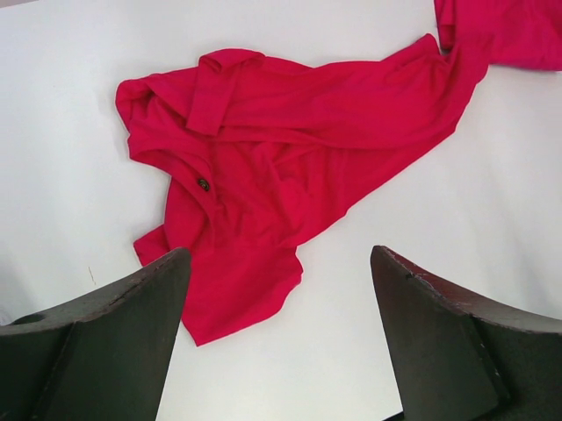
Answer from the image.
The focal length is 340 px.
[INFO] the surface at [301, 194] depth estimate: 18.4 in
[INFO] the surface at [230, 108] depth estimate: 18.7 in
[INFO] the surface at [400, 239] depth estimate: 19.4 in
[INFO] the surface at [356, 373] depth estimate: 18.2 in
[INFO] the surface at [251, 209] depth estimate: 18.2 in
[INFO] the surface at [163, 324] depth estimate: 4.5 in
